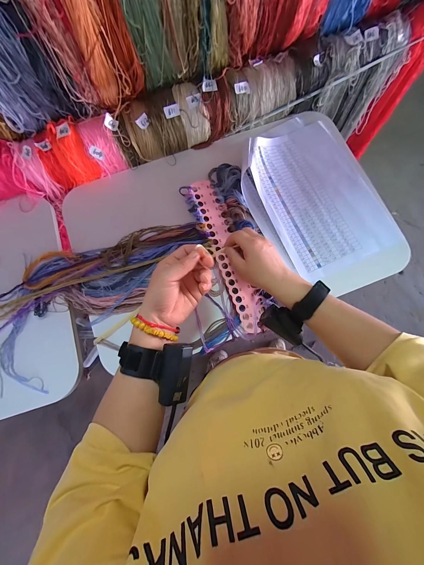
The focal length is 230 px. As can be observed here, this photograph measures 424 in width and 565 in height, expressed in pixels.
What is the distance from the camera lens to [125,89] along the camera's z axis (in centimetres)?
38.8

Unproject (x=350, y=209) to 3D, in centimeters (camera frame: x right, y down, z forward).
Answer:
(26.5, -13.9, 43.7)

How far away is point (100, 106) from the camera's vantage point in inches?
15.74

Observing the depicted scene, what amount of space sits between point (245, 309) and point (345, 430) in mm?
220

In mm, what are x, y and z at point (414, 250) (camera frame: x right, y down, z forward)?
(1495, -235, 1682)

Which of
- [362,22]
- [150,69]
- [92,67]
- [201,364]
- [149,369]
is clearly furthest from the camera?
[201,364]

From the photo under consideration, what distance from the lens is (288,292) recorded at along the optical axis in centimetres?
32.9

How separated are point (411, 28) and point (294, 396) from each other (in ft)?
2.252

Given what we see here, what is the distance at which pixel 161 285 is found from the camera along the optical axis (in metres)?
0.282

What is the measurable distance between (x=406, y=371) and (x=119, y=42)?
562mm

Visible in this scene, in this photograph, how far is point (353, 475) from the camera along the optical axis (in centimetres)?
14.7

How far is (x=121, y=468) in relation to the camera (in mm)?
233

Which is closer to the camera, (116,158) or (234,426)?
(234,426)

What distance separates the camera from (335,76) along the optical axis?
17.27 inches

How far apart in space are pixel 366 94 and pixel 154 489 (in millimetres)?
779

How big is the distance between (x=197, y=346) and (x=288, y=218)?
0.288 metres

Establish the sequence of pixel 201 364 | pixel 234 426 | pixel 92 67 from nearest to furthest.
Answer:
1. pixel 234 426
2. pixel 92 67
3. pixel 201 364

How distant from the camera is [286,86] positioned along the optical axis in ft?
1.407

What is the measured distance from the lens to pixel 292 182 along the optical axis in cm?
45.2

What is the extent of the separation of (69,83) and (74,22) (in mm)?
73

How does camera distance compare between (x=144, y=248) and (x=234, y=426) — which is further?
(x=144, y=248)

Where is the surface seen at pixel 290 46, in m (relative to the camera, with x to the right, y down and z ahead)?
(0.142, -0.429, 0.414)
